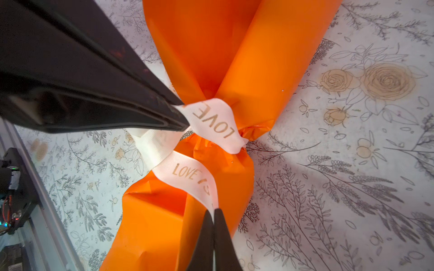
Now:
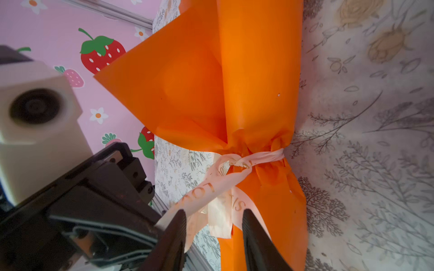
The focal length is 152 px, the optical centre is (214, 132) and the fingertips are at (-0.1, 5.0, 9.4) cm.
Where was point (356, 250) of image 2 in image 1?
[251, 246]
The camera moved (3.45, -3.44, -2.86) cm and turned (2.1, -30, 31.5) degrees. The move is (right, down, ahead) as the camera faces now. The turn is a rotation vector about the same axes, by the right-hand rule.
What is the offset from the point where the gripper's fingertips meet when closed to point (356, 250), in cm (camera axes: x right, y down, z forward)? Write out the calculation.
In image 1: (251, 246)
Lens distortion: small
Without the rotation = (251, 246) rotated by (-2.1, 30, -31.5) degrees = (463, 232)
Shift in x = 463 − 356 = 107 px
Pixels from centre = 463 − 214 = 249 px
Depth = (focal length × move right − pixels from centre × move ahead) ÷ shift = (152 × 3.45 − 249 × (-2.86)) ÷ 107 = (524.4 − (-712.14)) ÷ 107 = 1236.54 ÷ 107 = 11.6 cm
Right of the camera ≈ 10.9 cm
Down from the camera ≈ 8.5 cm
From the fingertips = (right, down, depth) − fingertips = (10.9, 8.5, 11.6) − (-0.1, 5.0, 9.4) = (11.0, 3.5, 2.2) cm
Between the fingers? no
